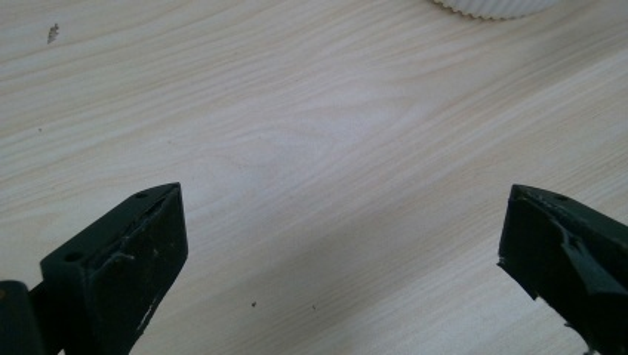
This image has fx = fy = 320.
What's the z-distance of pixel 421,175 from the camera (m)? Leave out the unit. 0.185
closest to cam between pixel 322,138 and pixel 353,298? pixel 353,298
I'd like the distance from the camera to pixel 202,104. (in m) Leave out the unit. 0.195
Taking 0.1 metres as the threshold, is pixel 384,175 beyond it from the camera? Return a boolean. true
Give me the range from the camera to pixel 396,290. (in m) Leave out the unit. 0.163
What is the depth value of pixel 248,138 (m)? Leave out the unit. 0.189
